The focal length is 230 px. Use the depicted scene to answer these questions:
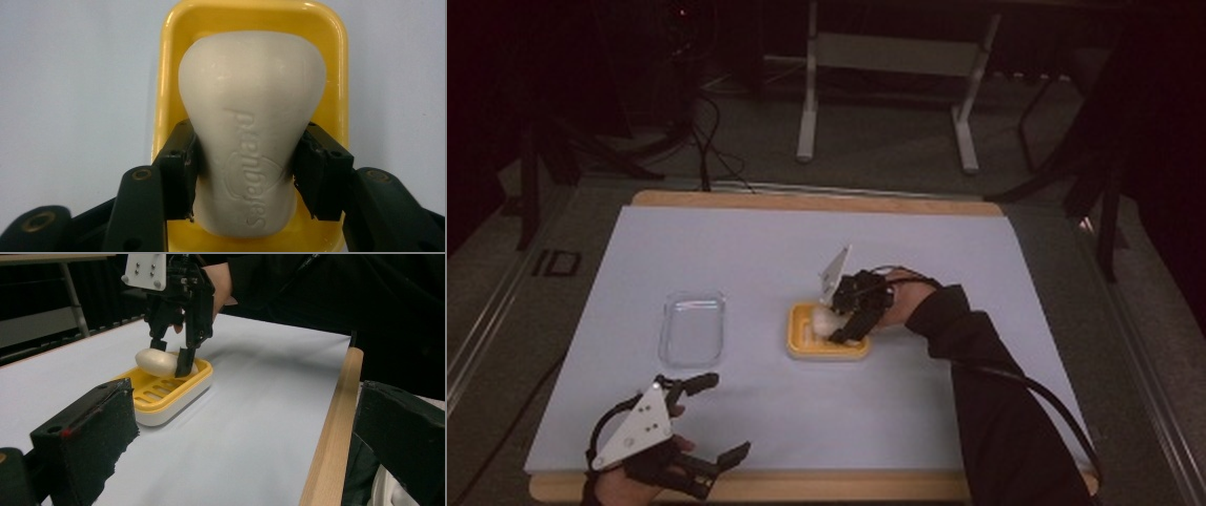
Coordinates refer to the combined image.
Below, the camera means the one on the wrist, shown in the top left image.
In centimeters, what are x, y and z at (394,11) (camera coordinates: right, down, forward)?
(11.7, -7.7, 15.3)

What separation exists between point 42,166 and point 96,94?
5.5 cm

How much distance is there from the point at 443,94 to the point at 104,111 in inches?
8.68

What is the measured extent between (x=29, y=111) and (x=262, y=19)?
15.2 centimetres

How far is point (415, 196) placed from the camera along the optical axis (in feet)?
0.47

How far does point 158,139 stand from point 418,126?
0.16m

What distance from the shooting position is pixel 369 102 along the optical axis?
14.8 cm

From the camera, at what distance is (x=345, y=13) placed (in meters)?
0.15

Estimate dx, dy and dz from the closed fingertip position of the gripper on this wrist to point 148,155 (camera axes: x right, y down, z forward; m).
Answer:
(-0.055, 0.012, 0.030)

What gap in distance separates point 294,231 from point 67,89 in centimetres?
15.4

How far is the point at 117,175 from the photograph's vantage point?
5.56 inches

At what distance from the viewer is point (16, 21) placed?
14.7 centimetres

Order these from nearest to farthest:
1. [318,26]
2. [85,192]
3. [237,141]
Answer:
[237,141] → [318,26] → [85,192]

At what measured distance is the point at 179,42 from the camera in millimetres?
119

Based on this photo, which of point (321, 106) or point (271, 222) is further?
point (321, 106)

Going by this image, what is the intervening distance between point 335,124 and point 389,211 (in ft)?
0.21

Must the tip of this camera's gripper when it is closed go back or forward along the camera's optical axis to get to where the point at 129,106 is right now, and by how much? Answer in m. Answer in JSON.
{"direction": "forward", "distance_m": 0.032}

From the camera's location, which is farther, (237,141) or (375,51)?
(375,51)

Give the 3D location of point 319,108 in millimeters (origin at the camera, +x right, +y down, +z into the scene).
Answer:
(51, -9, 120)

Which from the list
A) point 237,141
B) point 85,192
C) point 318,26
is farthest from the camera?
point 85,192

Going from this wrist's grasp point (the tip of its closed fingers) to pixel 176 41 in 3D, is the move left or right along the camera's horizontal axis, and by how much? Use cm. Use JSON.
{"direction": "left", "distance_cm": 3.2}

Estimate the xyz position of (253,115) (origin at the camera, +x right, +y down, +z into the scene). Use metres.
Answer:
(0.009, -0.003, 0.064)

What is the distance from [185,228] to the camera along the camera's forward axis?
96 millimetres

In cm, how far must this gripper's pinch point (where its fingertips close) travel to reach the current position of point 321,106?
4.7

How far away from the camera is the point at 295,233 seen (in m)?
0.10

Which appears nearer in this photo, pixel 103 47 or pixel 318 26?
pixel 318 26

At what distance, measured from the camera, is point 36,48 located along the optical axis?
0.478ft
